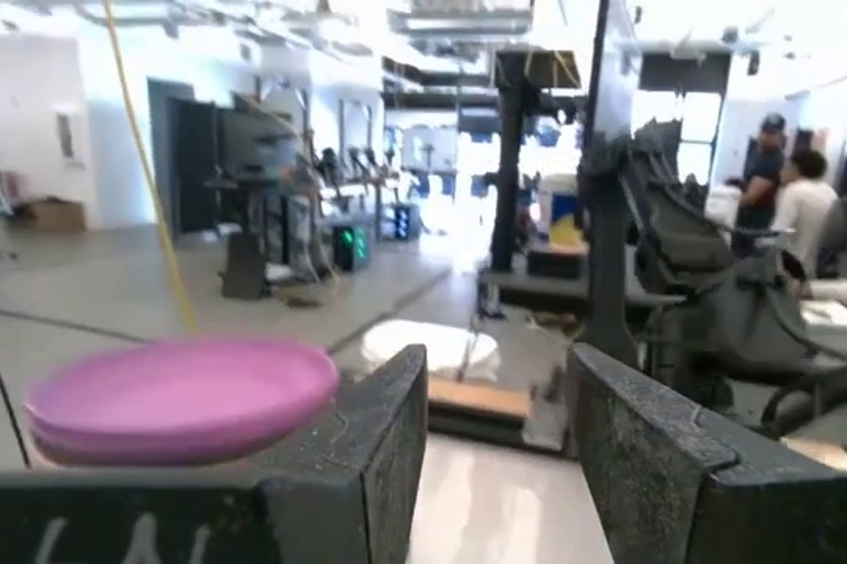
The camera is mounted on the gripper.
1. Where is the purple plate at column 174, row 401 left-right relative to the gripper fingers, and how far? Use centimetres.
left 21.4 centimeters
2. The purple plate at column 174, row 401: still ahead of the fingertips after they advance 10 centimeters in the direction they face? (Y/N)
Y
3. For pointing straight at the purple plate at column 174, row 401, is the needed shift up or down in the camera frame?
down
